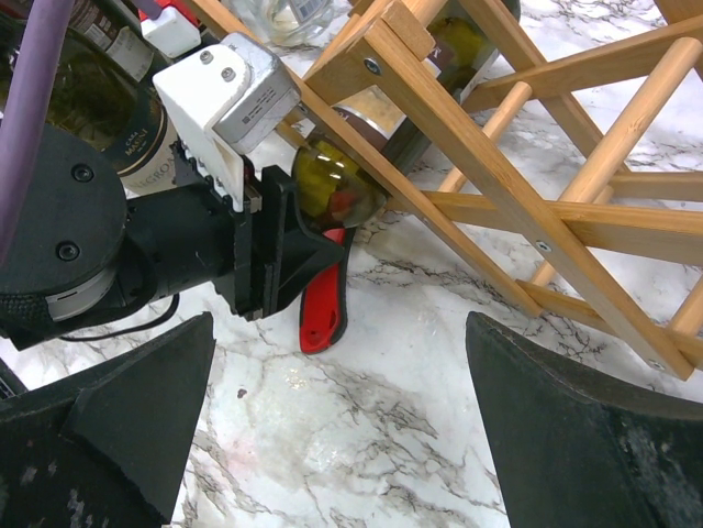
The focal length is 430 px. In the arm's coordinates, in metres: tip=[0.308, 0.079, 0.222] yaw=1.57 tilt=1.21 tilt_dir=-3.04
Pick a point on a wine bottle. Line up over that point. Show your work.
Wine bottle: pixel (101, 21)
Going straight down, the gripper lands at: (421, 374)
Offset right in the picture ~ -0.277 m
Offset up in the picture ~ 0.336 m
Picture right, in the arm's axes = (cos(yaw), sin(yaw)) = (cos(1.57), sin(1.57)) = (0.001, 1.000)
Picture up, in the arm's axes = (-sin(yaw), cos(yaw)) = (-1.000, 0.001)
Move = offset right * picture right + offset up * picture up = -0.277 * (0.001, 1.000) + 0.336 * (-1.000, 0.001) = (-0.336, -0.277) m
Target = tip + move = (0.308, 0.079) + (-0.336, -0.277) = (-0.028, -0.198) m
Distance to move = sqrt((-0.336)**2 + (-0.277)**2) = 0.435 m
Lined up already (within 0.02 m)? 0.435 >= 0.02, so no
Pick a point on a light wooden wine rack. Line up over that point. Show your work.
Light wooden wine rack: pixel (385, 43)
Going straight down, the gripper lands at: (421, 374)
Offset right in the picture ~ 0.027 m, after correcting for the viewing angle (in raw pixels, the point is left of the landing spot)
Offset up in the picture ~ 0.083 m
Picture right, in the arm's axes = (cos(yaw), sin(yaw)) = (cos(1.57), sin(1.57)) = (0.001, 1.000)
Picture up, in the arm's axes = (-sin(yaw), cos(yaw)) = (-1.000, 0.001)
Move = offset right * picture right + offset up * picture up = 0.027 * (0.001, 1.000) + 0.083 * (-1.000, 0.001) = (-0.083, 0.027) m
Target = tip + move = (0.308, 0.079) + (-0.083, 0.027) = (0.225, 0.106) m
Distance to move = sqrt((-0.083)**2 + 0.027**2) = 0.087 m
Lined up already (within 0.02 m)? 0.087 >= 0.02, so no
